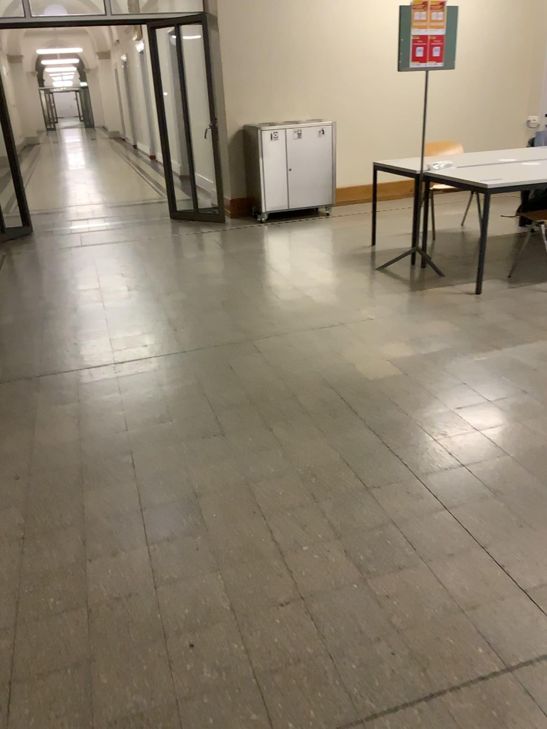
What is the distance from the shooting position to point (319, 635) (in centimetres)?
164

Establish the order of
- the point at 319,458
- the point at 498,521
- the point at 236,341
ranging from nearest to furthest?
1. the point at 498,521
2. the point at 319,458
3. the point at 236,341

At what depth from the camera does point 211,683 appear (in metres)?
1.52

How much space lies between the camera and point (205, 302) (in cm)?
432

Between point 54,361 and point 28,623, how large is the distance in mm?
1991

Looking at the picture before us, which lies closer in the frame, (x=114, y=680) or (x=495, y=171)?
(x=114, y=680)

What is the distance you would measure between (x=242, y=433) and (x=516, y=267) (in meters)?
3.05

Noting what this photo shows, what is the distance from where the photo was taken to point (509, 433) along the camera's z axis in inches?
98.6

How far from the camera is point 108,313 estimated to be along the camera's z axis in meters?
4.24

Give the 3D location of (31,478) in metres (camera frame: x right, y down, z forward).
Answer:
(-0.96, 0.48, 2.41)

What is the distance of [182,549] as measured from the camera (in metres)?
1.98

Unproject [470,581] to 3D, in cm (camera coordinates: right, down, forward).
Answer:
(58, 66, 178)

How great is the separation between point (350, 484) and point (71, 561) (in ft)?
3.28

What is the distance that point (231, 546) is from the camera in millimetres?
1977

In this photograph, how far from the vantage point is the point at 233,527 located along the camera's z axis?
2.07m

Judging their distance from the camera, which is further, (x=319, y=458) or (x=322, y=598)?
(x=319, y=458)

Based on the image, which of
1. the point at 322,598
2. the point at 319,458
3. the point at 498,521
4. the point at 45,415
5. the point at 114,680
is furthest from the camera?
the point at 45,415

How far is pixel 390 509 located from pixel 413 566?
28 cm

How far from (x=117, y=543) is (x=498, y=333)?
2.46m

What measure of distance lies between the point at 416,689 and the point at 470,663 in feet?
0.53

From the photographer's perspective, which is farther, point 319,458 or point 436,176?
point 436,176

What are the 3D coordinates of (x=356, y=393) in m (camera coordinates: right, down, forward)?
(0.40, 0.17, 2.90)

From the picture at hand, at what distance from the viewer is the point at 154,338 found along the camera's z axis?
3.74 metres
